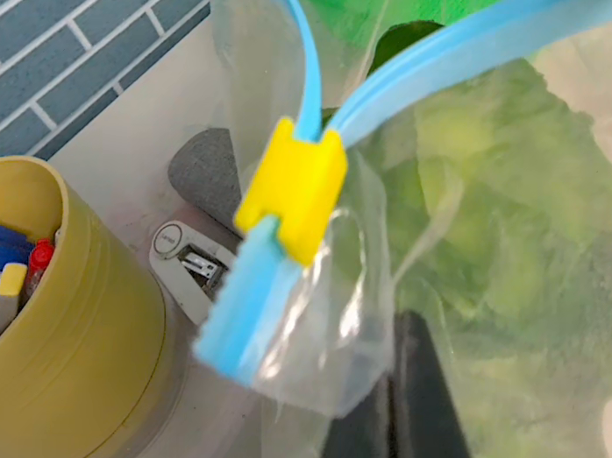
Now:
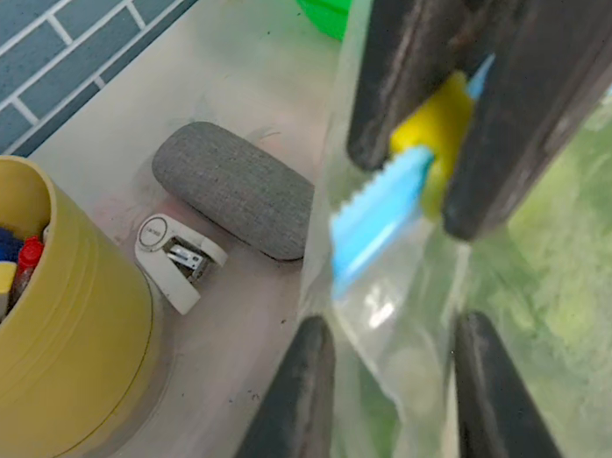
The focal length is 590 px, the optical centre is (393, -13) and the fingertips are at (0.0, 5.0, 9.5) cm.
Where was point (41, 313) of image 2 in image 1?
[50, 318]
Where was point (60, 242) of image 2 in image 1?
[71, 244]
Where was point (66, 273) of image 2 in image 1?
[76, 277]
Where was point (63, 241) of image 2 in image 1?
[74, 244]
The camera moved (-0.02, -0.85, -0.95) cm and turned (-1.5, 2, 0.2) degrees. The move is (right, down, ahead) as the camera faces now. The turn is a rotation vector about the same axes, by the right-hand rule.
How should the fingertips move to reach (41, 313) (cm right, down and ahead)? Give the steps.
Same point in image 1: (50, 318)
Lens distortion: small
With the camera's turn undone = (50, 318) rotated by (1.5, -2, -0.2) degrees = (28, 306)
Parallax in x = 28 - 41 = -13 px
Pixels from centre = 28 - 393 = -365 px
Depth = (focal length * move right - pixels from centre * move ahead) / parallax = (590 * (-0.02) - (-365) * (-0.95)) / (-13) = (-11.8 - 346.75) / (-13) = -358.55 / (-13) = 27.6 cm
Right of the camera: about -16.4 cm
Down from the camera: about 14.2 cm
Offset = (right, down, depth) - fingertips = (-16.4, 14.2, 27.6) - (0.0, 5.0, 9.5) = (-16.4, 9.2, 18.1) cm
Between the fingers? no
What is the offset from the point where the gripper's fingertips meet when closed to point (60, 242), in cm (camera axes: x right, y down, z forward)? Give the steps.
Same point in image 1: (71, 244)
Lens distortion: small
With the camera's turn undone = (71, 244) rotated by (1.5, -2, -0.2) degrees = (48, 232)
Parallax in x = 48 - 60 = -12 px
Pixels from centre = 48 - 393 = -345 px
Depth = (focal length * move right - pixels from centre * move ahead) / parallax = (590 * (-0.02) - (-345) * (-0.95)) / (-12) = (-11.8 - 327.75) / (-12) = -339.55 / (-12) = 28.3 cm
Right of the camera: about -15.9 cm
Down from the camera: about 11.3 cm
Offset = (right, down, depth) - fingertips = (-15.9, 11.3, 28.3) - (0.0, 5.0, 9.5) = (-15.9, 6.3, 18.8) cm
Between the fingers? no
